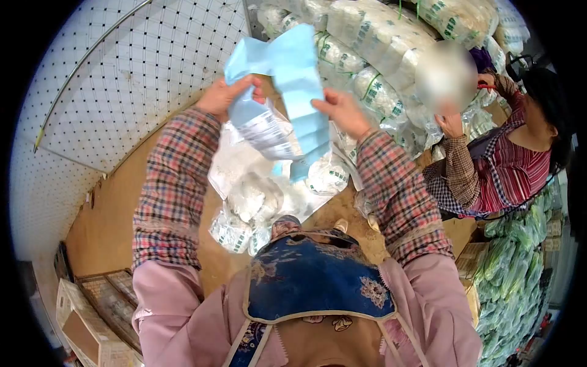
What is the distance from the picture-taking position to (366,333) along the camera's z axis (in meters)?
0.163

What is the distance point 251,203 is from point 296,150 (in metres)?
0.743

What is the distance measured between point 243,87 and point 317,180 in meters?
0.956

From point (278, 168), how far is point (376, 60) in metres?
0.884

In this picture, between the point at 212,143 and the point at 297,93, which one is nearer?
the point at 212,143

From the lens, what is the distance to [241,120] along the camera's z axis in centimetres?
30.5

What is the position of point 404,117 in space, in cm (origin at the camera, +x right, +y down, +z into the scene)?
(38.1, -27.3, 54.7)

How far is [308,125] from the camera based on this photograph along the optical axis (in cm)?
35.5

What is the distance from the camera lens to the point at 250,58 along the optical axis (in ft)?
0.785

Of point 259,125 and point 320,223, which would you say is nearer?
point 259,125

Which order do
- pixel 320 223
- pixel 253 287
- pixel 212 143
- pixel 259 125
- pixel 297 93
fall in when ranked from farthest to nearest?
pixel 320 223 > pixel 259 125 > pixel 297 93 > pixel 212 143 > pixel 253 287

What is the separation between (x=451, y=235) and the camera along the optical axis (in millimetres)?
1256

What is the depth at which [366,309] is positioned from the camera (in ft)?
0.618

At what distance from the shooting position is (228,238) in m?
1.066

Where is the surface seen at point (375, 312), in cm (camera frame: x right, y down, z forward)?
(9.6, 14.5, 18.2)

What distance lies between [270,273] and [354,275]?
123mm

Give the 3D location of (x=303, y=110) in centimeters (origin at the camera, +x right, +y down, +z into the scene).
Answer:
(1.4, -15.3, 31.9)

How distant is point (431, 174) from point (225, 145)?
4.091 ft

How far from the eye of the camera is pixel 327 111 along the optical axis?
1.012 ft

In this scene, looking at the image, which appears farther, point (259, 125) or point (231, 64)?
point (259, 125)

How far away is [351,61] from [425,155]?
1.182m

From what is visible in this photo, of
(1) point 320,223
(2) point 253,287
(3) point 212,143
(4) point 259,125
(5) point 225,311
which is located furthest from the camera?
(1) point 320,223

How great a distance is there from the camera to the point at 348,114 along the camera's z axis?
28.2 centimetres
